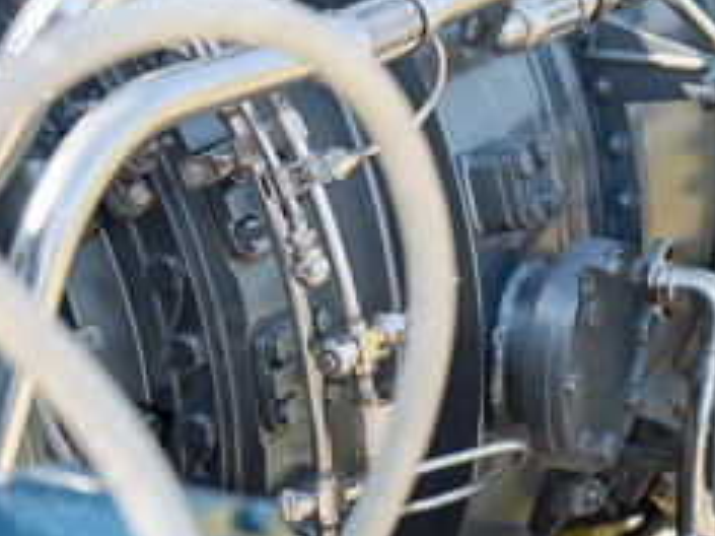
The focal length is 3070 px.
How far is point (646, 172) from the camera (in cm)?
211.4
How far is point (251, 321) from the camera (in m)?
1.78
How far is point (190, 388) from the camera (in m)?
1.79
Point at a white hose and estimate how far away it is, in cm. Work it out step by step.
Pixel: (369, 114)
Endpoints: (108, 10), (436, 412)
Span in pixels = sqrt((436 - 108)^2 + (412 - 10)^2) = 519 px
True span: about 22.7 cm
Depth = focal length * true span / span in pixels = 3070 * 22.7 / 519 = 134.3 cm
